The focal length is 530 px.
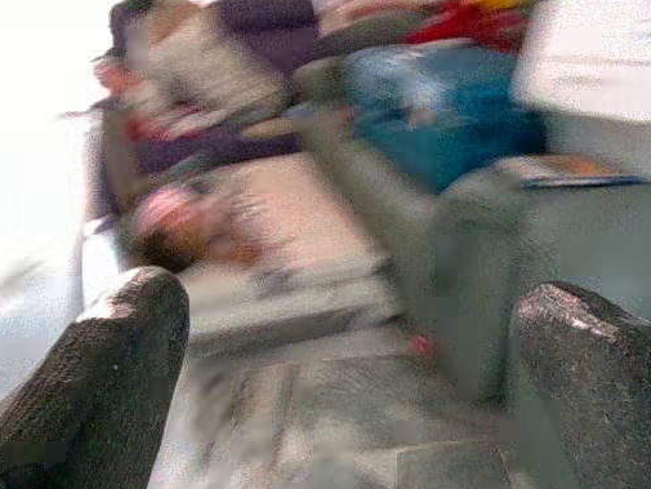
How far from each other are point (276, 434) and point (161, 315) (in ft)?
3.717

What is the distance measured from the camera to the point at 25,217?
49.8 cm

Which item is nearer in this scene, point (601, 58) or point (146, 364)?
point (146, 364)

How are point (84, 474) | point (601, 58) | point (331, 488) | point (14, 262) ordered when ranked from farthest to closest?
point (331, 488)
point (601, 58)
point (14, 262)
point (84, 474)

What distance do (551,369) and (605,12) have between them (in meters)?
0.956

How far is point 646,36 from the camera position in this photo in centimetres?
79.8

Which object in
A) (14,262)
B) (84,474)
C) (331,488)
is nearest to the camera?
(84,474)

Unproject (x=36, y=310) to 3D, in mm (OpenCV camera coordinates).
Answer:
(-190, 43, 338)

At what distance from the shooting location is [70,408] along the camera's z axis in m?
0.060

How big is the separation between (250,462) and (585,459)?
1.104 meters

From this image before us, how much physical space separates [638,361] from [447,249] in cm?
98.7

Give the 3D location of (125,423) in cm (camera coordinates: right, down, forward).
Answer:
(-2.7, 2.4, 6.9)

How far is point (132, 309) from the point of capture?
8.0cm

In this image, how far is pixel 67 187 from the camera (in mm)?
573

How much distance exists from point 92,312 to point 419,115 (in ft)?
3.697

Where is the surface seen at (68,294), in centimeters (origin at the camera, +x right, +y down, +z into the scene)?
(-17.6, 3.4, 35.5)

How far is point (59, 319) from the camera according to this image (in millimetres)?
327

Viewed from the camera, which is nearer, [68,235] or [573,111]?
[68,235]

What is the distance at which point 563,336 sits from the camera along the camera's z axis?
0.283ft

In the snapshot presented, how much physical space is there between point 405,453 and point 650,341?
1099 millimetres

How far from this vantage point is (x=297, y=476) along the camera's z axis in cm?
104.6

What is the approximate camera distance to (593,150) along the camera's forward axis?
3.116ft

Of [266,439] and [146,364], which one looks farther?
[266,439]
